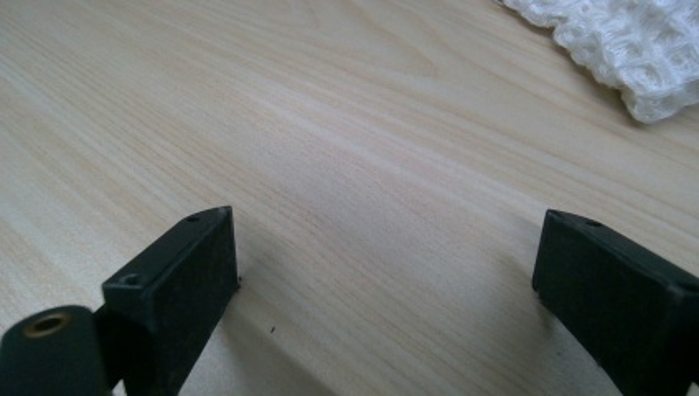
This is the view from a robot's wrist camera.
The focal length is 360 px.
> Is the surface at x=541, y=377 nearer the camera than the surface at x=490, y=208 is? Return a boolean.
True
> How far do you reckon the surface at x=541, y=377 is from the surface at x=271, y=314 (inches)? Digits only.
2.8
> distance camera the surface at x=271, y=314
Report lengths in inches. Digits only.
3.8
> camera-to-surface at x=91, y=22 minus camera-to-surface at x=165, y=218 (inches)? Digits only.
1.8
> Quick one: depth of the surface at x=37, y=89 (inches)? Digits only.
5.3
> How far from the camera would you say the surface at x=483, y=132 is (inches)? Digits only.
5.0
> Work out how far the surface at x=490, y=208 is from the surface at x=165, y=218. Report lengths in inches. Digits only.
4.0
